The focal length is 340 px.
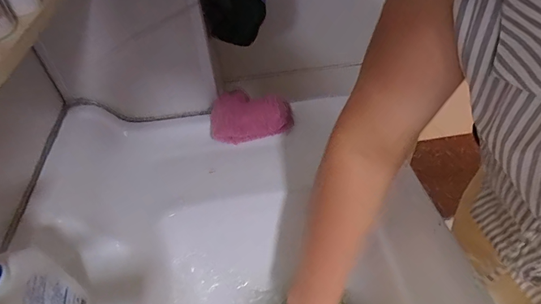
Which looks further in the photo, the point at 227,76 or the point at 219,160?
the point at 227,76

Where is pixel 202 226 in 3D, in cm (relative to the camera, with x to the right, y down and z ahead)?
(-9.6, 10.5, 48.2)

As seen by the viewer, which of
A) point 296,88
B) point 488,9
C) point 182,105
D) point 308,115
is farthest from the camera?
point 296,88

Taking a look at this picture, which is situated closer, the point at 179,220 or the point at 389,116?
the point at 389,116

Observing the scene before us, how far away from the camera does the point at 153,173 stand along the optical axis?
0.50m

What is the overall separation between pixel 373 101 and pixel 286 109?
0.24 m

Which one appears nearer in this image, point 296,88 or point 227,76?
point 227,76

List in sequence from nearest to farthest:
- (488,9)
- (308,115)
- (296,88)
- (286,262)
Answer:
(488,9) < (286,262) < (308,115) < (296,88)

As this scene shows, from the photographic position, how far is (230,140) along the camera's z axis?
0.53 m

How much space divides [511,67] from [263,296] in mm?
399

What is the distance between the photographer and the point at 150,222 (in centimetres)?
45.7

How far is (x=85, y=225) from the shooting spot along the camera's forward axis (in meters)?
0.41

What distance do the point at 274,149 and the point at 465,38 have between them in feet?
1.13

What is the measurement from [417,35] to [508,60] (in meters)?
0.07

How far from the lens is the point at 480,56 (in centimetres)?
22.9

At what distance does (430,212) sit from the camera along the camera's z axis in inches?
15.50

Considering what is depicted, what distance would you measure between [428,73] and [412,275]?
224mm

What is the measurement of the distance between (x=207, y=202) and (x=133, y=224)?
0.10m

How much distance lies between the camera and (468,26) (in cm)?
22.1

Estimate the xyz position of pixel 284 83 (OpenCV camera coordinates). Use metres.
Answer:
(0.035, -0.173, 0.859)

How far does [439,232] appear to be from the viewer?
38.7 centimetres

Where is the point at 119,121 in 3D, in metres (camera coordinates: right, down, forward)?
(-0.230, -0.046, 0.520)

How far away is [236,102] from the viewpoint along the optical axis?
553 mm
